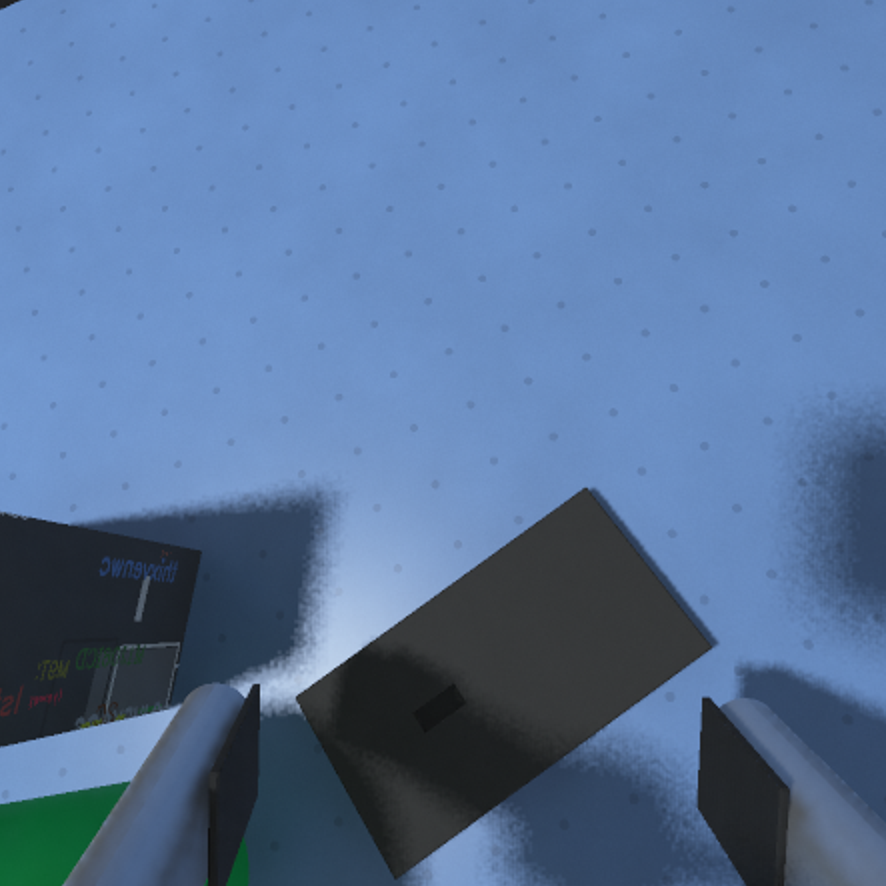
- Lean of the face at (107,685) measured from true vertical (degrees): 0
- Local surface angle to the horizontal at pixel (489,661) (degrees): 0
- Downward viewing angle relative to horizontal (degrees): 74
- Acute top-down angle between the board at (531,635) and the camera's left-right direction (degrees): 35
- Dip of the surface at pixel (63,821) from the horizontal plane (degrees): 84
